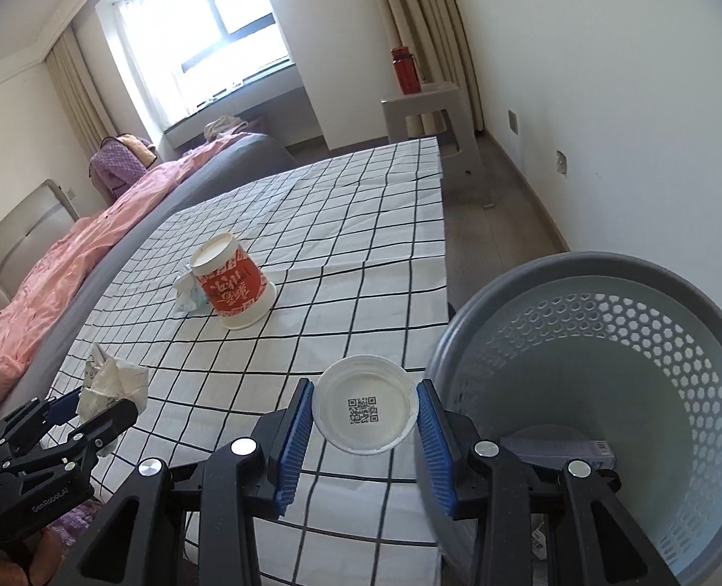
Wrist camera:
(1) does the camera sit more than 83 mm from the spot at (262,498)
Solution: No.
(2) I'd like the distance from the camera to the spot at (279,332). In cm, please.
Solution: 28.7
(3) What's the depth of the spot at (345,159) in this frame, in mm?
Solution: 612
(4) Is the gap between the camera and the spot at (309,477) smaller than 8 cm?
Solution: No.
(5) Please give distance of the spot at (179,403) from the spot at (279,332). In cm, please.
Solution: 12.5
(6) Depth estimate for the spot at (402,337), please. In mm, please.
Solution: 239
